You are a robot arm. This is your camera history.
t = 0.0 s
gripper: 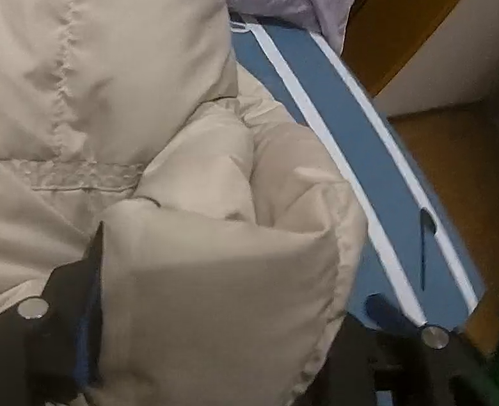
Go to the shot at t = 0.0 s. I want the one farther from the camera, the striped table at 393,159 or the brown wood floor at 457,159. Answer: The brown wood floor
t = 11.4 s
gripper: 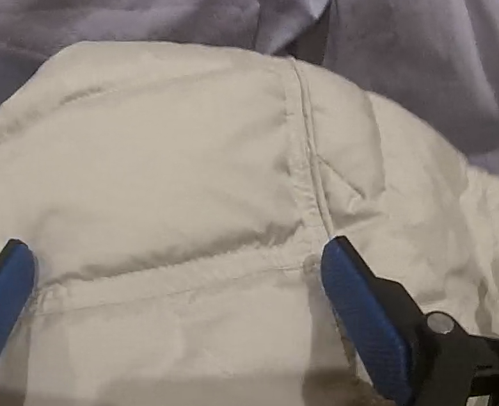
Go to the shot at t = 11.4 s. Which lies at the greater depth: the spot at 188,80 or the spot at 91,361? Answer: The spot at 188,80
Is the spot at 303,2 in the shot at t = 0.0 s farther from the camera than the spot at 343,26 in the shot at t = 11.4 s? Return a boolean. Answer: True
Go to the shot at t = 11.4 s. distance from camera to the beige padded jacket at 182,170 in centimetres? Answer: 12.3 centimeters
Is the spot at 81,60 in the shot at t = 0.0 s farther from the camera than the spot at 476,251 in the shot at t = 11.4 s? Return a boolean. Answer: False
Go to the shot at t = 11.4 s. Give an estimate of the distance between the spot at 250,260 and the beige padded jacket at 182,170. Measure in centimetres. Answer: 3.5 centimeters
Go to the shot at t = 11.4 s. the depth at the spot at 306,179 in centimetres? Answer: 13.4 centimeters
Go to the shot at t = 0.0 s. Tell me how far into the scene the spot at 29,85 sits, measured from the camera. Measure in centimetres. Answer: 11.2 centimeters
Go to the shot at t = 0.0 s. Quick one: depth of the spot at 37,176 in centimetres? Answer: 12.1 centimeters
